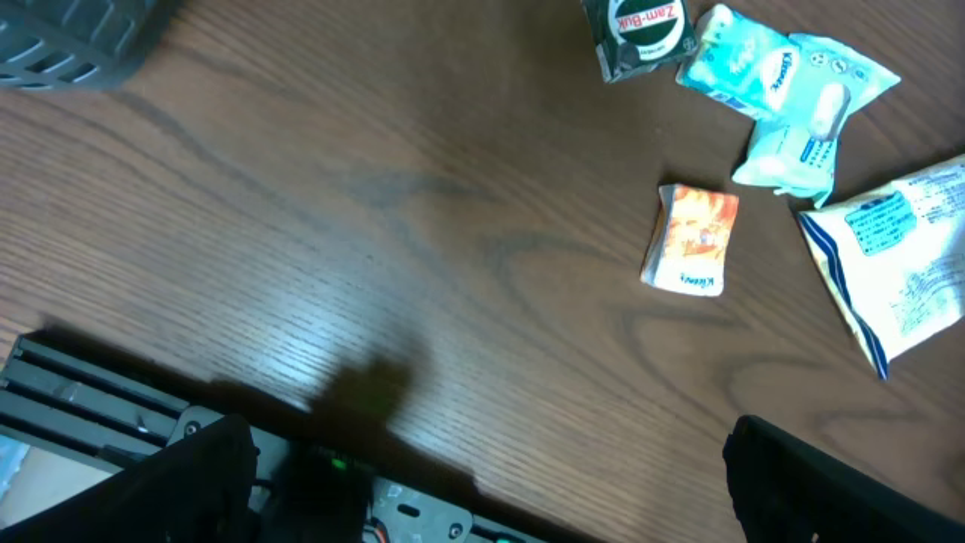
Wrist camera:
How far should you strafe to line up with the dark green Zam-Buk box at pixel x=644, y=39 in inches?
4.2 right

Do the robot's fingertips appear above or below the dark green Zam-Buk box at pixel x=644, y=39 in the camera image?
below

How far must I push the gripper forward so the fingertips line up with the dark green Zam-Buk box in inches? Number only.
11.6

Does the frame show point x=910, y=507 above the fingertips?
no

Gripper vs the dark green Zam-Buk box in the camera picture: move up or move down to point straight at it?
up

